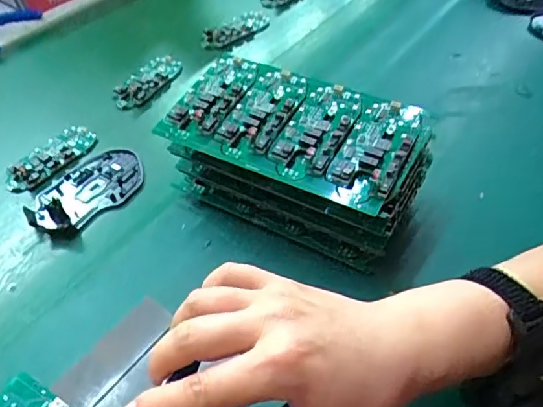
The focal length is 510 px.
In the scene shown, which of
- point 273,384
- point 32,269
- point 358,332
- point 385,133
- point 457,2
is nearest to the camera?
point 273,384

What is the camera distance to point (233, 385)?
0.225 meters

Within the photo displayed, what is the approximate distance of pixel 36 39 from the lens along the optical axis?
2.219 feet

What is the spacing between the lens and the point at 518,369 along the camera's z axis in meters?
0.289

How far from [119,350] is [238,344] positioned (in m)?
0.158

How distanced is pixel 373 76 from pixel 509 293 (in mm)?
432

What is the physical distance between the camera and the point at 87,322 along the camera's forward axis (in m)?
0.388

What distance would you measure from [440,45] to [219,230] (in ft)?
1.576

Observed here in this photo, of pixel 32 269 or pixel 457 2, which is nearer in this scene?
pixel 32 269

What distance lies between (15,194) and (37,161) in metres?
0.038

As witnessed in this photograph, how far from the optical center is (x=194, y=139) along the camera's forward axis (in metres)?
0.396

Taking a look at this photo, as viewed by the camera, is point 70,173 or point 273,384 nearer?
point 273,384

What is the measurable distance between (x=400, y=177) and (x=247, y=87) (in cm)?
14.9

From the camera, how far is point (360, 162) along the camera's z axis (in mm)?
360

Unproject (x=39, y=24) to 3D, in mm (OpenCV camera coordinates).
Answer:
(-306, -235, 677)

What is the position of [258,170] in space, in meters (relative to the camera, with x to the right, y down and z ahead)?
(-0.009, -0.024, 0.377)

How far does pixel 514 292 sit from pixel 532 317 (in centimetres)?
1.7

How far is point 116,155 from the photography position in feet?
1.717

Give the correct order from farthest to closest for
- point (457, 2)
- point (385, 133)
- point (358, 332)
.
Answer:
point (457, 2) > point (385, 133) > point (358, 332)

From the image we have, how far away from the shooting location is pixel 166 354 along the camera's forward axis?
23.9 cm

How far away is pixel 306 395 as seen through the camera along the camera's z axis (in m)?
0.226

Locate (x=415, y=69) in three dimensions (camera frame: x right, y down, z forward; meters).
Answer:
(0.201, -0.188, 0.719)

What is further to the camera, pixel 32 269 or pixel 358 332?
pixel 32 269
